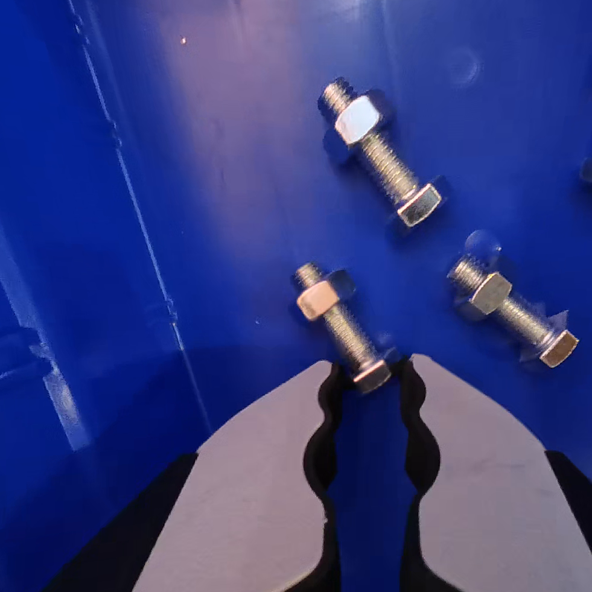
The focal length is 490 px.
Operator: Given the surface at (470, 404) and the surface at (302, 300), return the one closer to the camera.
Robot: surface at (470, 404)
Operator: Does the gap between the lens and the surface at (551, 246) exceed 30cm? Answer yes or no.
Robot: No.
Operator: How far is the surface at (92, 449) from me, looking through this camera in cm?
Robot: 11.2
